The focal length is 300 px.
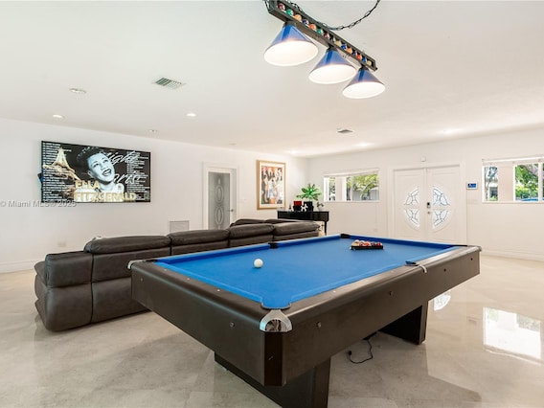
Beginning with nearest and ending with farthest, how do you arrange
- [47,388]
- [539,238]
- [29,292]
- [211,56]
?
[47,388] < [211,56] < [29,292] < [539,238]

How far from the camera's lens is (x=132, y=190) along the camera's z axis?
5656 mm

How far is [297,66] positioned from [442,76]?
5.08 ft

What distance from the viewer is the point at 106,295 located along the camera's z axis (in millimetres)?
2590

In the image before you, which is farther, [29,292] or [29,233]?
[29,233]

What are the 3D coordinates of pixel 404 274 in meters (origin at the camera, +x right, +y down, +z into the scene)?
(0.67, 0.36, 1.53)

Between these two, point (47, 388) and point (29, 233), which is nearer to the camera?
point (47, 388)

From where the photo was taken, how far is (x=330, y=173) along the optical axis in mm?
8747

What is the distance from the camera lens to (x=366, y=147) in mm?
7456

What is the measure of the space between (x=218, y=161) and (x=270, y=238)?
3.76m

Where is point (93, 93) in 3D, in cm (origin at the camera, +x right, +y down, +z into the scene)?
(-213, -132, 343)

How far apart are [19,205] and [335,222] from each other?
721 centimetres

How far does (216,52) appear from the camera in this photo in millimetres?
2532

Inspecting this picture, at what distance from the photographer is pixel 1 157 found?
14.5ft

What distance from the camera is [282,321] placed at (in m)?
0.92

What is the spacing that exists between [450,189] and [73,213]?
24.9 feet

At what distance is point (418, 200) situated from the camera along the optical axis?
283 inches

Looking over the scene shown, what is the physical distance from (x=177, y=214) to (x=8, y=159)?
118 inches

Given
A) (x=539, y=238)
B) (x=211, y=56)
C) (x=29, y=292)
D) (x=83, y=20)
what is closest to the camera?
(x=83, y=20)

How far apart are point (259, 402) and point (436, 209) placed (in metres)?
6.55

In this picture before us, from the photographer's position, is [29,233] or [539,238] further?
[539,238]

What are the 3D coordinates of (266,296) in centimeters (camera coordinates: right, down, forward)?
(-2, 38, 122)

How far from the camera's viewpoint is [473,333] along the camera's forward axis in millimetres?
2535
